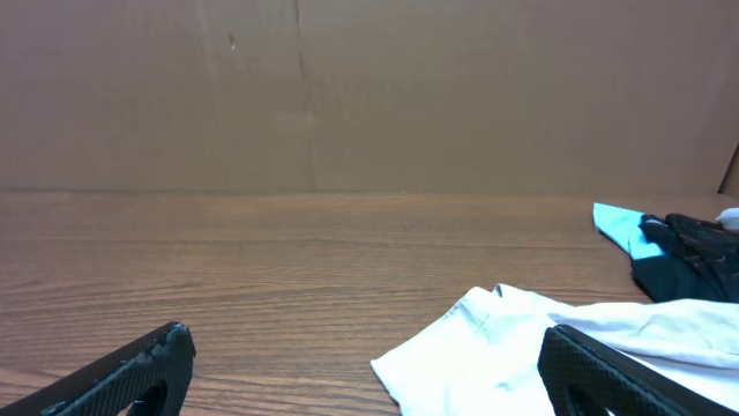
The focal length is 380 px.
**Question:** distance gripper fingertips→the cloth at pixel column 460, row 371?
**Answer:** 24.1 cm.

